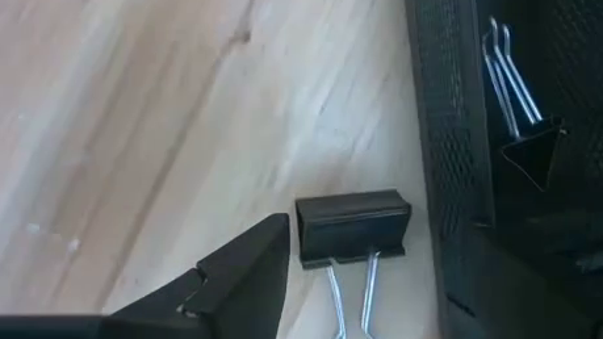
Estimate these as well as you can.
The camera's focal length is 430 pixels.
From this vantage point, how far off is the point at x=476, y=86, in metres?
about 0.104 metres
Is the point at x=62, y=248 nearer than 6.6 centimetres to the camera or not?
no
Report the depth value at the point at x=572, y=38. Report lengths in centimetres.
about 12.4 centimetres
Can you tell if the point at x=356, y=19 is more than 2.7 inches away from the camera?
yes
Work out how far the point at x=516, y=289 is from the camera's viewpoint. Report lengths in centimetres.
about 7.6 centimetres
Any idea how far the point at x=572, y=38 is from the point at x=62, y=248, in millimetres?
about 161 millimetres
